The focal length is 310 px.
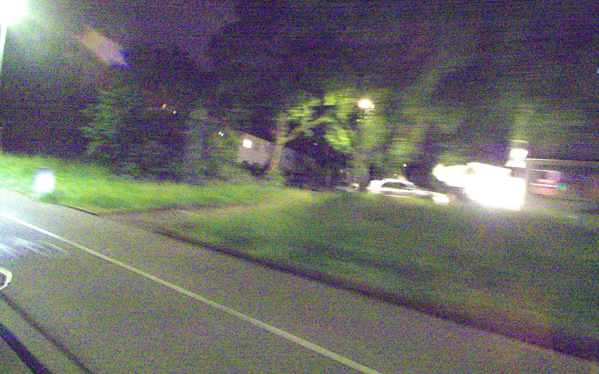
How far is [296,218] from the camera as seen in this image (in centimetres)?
786

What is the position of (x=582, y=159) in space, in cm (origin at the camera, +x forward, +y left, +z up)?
(1527, -1397, 173)

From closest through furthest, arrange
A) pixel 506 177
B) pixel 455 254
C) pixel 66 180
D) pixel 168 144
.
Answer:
pixel 455 254 < pixel 66 180 < pixel 168 144 < pixel 506 177

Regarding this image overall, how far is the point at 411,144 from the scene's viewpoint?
44.7ft

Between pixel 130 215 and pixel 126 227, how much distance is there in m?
1.81

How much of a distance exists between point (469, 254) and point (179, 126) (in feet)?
49.6

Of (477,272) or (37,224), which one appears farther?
(37,224)

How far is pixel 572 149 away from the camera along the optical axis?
15485 millimetres

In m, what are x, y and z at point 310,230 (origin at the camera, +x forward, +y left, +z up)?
(7.20, -0.22, -0.79)

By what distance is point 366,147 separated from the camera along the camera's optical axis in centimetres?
1523

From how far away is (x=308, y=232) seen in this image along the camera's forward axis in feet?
23.2

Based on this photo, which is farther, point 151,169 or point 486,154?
point 151,169

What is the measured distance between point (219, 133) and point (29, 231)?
1189 centimetres

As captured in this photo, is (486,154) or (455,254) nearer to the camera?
(455,254)

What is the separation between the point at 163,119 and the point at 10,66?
38418 millimetres

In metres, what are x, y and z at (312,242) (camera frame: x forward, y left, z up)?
(6.39, -0.25, -0.94)

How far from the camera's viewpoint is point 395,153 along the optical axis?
14.3 metres

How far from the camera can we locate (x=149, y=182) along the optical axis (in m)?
15.0

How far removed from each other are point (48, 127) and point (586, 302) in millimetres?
35712

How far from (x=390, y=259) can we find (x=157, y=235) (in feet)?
16.8

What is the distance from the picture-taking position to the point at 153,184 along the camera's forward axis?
48.6 ft

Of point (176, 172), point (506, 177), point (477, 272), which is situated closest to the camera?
point (477, 272)

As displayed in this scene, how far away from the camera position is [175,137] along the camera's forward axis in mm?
16578
